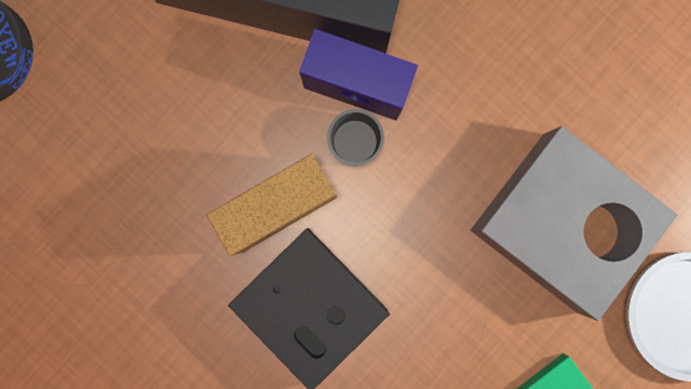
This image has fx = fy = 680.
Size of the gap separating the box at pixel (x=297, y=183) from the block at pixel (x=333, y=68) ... 4.4 centimetres
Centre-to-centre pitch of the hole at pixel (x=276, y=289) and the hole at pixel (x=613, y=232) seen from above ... 21.0 centimetres
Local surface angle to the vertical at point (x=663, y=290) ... 90°
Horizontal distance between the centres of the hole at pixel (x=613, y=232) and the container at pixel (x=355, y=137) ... 16.8 centimetres
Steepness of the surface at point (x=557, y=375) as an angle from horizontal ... 1°
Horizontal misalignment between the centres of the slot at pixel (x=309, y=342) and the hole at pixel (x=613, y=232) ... 19.8 centimetres
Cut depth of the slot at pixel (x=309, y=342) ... 1.2 centimetres
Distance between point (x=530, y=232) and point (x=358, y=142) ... 12.6 centimetres
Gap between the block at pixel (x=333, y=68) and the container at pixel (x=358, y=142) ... 0.5 centimetres
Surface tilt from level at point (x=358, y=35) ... 90°
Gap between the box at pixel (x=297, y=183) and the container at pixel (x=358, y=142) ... 1.1 centimetres
